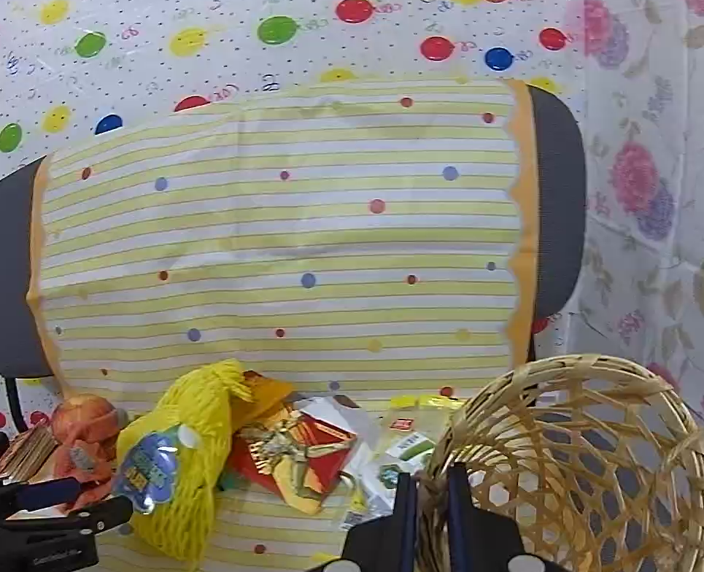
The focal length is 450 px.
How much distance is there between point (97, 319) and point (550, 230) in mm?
495

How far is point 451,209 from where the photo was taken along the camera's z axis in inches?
16.77

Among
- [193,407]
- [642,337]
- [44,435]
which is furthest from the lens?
[642,337]

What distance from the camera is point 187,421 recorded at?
313mm

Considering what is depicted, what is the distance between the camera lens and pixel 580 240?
0.422 meters

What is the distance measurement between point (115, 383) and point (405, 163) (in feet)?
1.328

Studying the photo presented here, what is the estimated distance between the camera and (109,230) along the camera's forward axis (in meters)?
0.440

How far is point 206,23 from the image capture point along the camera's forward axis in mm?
523

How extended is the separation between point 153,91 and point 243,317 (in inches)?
14.32

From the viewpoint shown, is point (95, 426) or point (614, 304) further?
point (614, 304)

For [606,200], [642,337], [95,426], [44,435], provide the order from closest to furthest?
[95,426] < [44,435] < [642,337] < [606,200]

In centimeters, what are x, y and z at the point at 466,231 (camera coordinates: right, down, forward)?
(10.9, -5.5, 42.6)

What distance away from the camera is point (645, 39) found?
1.520 ft

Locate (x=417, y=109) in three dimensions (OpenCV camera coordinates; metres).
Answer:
(0.059, -0.181, 0.430)

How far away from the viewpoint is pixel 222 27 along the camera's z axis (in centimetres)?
52.9

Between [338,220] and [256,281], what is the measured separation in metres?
0.100

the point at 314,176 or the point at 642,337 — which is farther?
the point at 642,337

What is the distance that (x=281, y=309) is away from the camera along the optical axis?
17.68 inches

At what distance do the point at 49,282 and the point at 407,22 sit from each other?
0.566 m

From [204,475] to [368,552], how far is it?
0.885 feet

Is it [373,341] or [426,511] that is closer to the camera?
[426,511]

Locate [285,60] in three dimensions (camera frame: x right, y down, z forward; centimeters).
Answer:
(-10.0, -31.2, 56.1)

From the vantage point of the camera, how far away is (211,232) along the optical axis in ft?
1.433
